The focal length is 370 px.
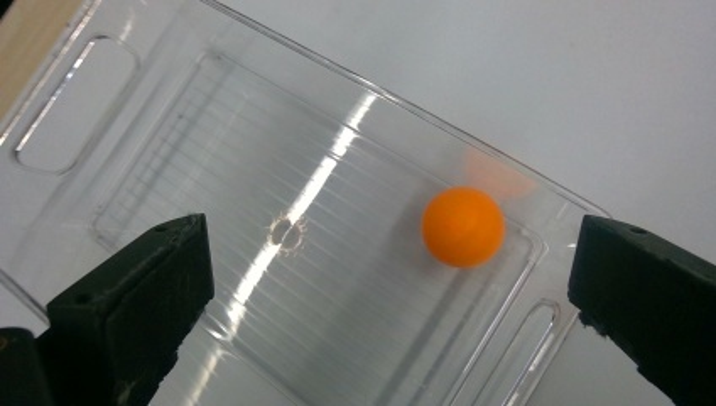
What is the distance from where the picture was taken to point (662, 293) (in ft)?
0.218

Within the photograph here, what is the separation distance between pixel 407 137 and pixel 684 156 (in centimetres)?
15.1

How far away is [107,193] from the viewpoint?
0.863ft

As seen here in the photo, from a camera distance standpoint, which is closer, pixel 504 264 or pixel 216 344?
pixel 504 264

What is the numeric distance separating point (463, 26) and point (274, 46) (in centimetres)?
12.7

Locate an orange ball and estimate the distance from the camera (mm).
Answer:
[463, 225], 174 mm

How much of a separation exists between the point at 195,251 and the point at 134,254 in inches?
0.49

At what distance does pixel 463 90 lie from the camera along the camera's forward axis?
0.225 m

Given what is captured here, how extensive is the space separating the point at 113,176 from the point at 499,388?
288mm

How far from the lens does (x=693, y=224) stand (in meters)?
0.192

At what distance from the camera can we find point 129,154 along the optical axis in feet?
0.867

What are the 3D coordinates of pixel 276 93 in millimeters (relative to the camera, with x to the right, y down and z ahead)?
(-55, -74, 248)

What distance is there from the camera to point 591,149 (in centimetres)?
20.7

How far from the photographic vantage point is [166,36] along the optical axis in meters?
0.274

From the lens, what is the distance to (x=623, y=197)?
200mm

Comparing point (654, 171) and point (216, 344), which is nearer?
point (654, 171)

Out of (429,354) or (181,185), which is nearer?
(429,354)

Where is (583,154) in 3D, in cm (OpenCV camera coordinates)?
(12.8, -2.8, 20.7)
